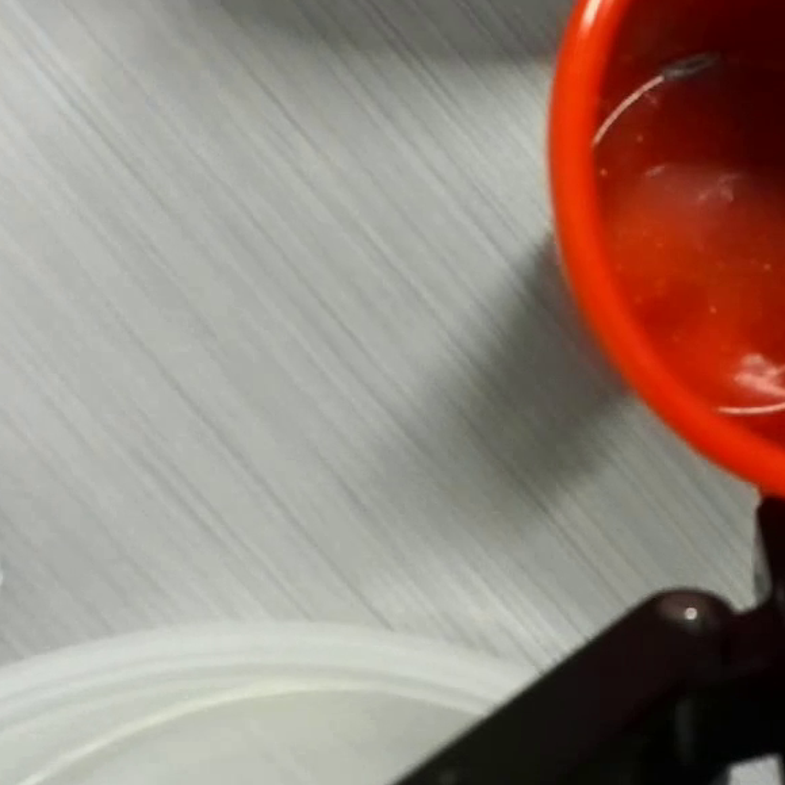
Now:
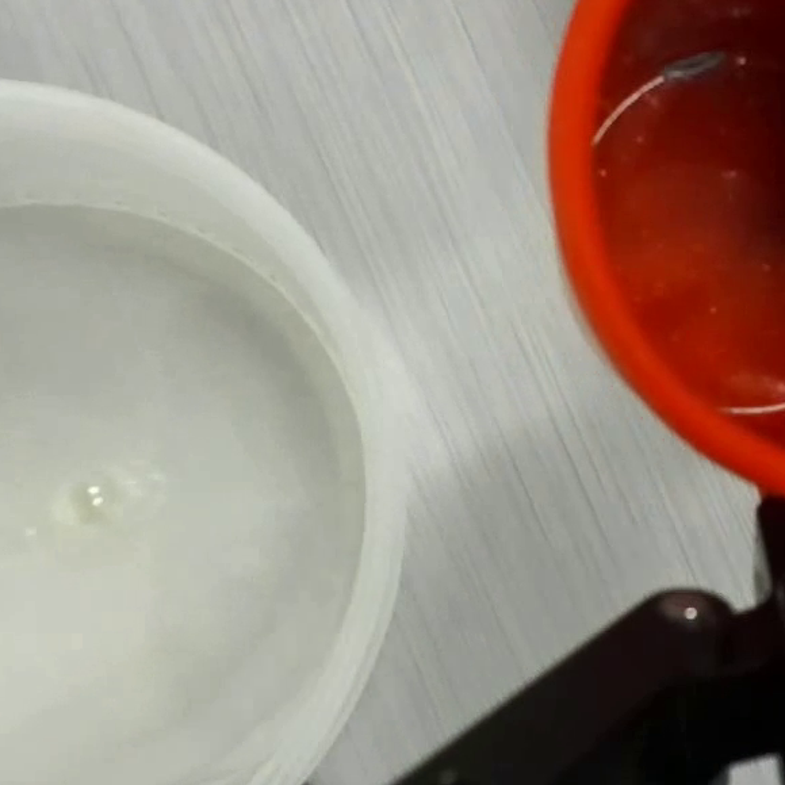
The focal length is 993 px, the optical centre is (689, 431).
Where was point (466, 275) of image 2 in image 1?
hidden
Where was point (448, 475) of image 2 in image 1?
out of view
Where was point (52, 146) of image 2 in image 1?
[179, 685]
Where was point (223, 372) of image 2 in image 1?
out of view
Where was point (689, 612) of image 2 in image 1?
on the gripper
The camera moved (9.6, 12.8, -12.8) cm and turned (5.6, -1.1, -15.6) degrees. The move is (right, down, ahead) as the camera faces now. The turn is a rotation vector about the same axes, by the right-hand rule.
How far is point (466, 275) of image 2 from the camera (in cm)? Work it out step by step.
Match in image 1: hidden, so can't triangulate
Depth: about 37.3 cm
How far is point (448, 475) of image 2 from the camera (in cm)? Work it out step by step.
Match in image 1: out of view, so can't triangulate
Depth: about 36.9 cm
